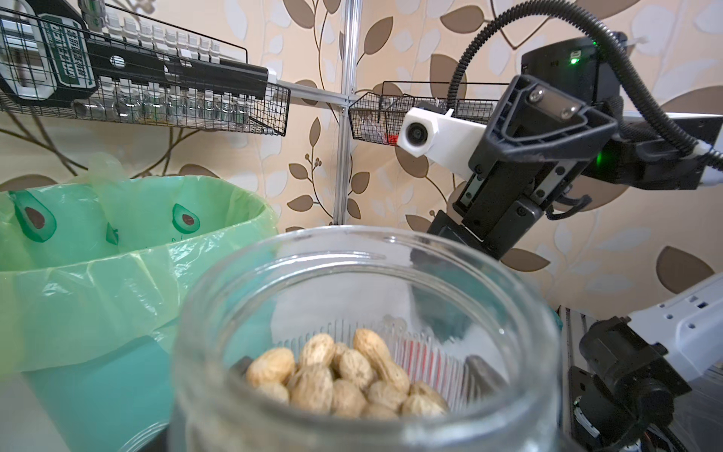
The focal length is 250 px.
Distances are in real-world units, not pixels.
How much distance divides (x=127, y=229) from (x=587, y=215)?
0.837m

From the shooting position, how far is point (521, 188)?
0.615 ft

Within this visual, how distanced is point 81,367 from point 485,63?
800mm

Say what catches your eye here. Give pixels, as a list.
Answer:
- moldy peanuts (345, 376)

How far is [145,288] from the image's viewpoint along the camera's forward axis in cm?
17.5

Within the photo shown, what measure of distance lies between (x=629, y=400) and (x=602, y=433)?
7.7cm

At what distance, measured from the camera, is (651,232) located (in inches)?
20.00

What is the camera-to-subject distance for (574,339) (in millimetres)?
520

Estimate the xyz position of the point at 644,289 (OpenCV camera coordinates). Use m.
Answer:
(0.603, 0.126, 0.532)

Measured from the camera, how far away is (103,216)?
0.300 meters

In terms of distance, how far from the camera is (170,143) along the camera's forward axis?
0.508 m

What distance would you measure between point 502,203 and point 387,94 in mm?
655

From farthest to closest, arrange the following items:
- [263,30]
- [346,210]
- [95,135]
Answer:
[346,210] → [263,30] → [95,135]

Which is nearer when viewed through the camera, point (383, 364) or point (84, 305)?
point (383, 364)

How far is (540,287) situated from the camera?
64.8 cm

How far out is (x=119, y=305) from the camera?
168mm

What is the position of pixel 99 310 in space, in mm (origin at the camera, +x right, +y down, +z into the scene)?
(-169, 51, 162)

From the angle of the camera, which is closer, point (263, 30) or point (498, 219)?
point (498, 219)
